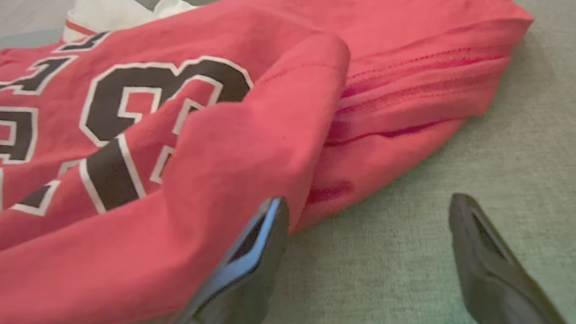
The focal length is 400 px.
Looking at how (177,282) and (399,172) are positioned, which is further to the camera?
(399,172)

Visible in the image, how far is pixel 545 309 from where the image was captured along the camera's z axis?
63 millimetres

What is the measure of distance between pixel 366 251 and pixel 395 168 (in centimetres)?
3.4

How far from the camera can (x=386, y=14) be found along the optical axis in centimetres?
23.5

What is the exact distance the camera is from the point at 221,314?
7.6cm

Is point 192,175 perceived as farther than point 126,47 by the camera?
No

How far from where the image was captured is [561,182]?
13.5 centimetres

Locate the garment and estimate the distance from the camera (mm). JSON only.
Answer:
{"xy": [87, 176], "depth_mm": 160}

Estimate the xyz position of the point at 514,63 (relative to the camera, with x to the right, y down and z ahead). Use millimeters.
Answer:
(116, -52, 190)

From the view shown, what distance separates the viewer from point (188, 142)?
121 mm

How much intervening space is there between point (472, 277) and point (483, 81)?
11.2 centimetres

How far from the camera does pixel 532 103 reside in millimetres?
167

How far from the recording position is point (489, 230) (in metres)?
0.086

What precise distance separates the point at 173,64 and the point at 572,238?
0.598ft

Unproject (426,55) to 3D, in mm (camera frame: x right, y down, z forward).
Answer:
(60, -47, 168)

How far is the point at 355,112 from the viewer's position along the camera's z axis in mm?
158

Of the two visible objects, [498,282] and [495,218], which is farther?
[495,218]

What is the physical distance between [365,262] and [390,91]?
0.230 feet
